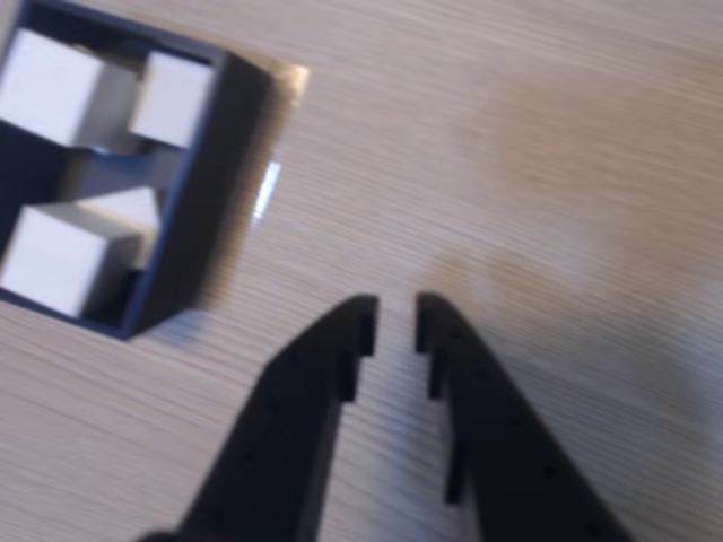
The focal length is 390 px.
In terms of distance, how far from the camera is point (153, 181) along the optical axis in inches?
6.32

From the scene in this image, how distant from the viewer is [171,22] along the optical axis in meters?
0.16

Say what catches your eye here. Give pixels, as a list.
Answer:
- box [211,186]

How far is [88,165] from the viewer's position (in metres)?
0.16

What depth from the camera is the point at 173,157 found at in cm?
15.9
